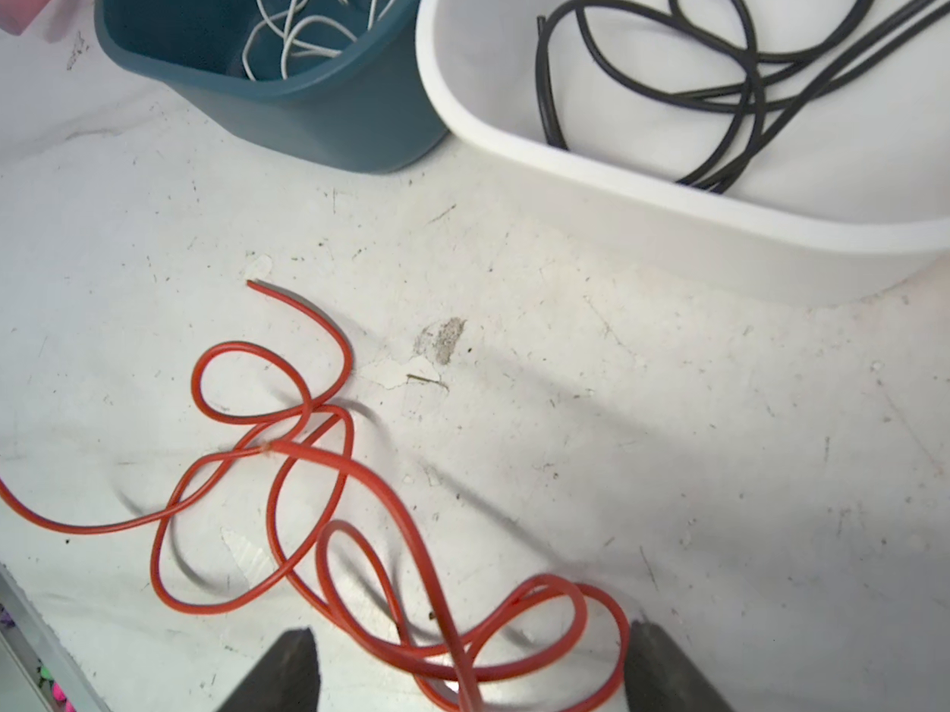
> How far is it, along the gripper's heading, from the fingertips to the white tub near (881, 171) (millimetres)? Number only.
102
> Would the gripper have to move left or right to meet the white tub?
right
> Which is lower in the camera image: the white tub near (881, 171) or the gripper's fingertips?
the gripper's fingertips
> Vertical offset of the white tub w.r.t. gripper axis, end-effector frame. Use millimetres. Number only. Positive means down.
-65
